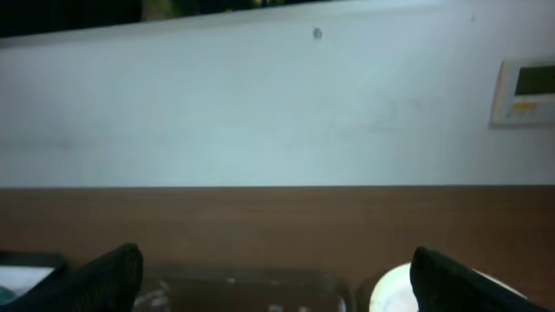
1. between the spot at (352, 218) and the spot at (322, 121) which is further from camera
the spot at (322, 121)
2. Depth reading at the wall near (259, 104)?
64.4 cm
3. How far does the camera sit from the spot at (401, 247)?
46.1 cm
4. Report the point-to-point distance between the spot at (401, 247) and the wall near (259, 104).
40.6 cm
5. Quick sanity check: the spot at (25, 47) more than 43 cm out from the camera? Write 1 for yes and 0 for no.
1
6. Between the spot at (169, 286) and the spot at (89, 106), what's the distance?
52.7 cm
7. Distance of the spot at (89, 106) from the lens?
69.9 cm
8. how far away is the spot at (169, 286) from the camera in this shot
41.3 cm
